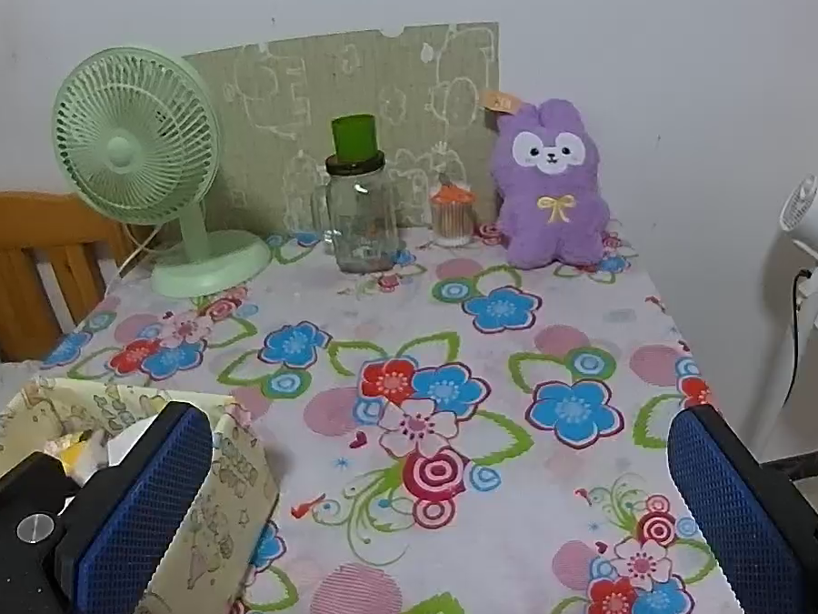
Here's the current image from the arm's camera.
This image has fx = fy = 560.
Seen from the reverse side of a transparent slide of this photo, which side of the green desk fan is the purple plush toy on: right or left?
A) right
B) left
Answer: B) left
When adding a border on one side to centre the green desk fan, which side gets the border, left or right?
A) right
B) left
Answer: B) left
